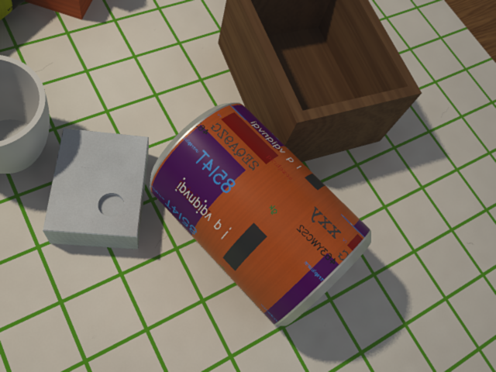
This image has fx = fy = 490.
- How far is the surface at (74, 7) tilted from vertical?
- 0°
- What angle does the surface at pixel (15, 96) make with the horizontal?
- 76°
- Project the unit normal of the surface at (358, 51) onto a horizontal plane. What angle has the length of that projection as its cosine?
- 0°
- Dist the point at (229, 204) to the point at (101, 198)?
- 8.2 centimetres
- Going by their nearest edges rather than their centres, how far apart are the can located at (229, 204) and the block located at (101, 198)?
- 0.6 centimetres
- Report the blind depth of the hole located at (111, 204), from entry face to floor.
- 0.3 centimetres
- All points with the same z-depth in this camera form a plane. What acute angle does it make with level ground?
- 27°
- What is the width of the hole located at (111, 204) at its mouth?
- 1.5 centimetres
